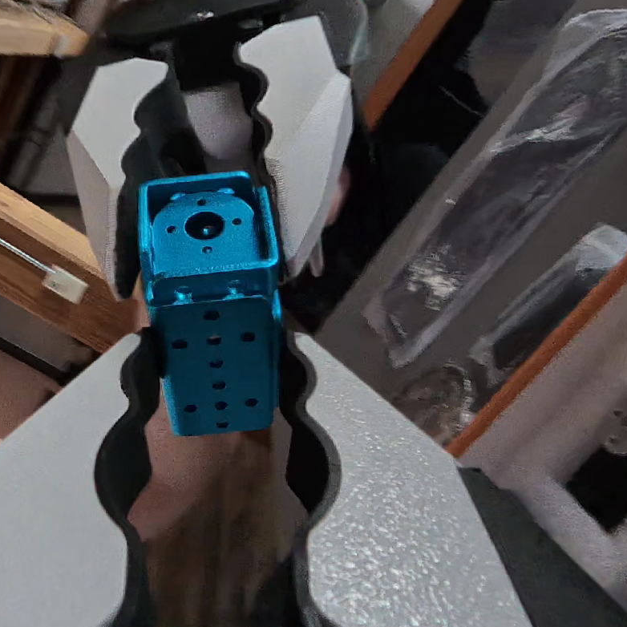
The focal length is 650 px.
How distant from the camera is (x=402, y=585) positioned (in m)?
0.074

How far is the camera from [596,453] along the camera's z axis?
0.735ft

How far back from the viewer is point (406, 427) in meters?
0.103

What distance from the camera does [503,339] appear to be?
1.275ft

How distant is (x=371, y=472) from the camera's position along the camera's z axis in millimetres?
92

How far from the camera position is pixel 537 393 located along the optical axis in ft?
0.803

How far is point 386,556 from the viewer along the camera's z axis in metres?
0.078

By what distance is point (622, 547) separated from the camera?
188 millimetres
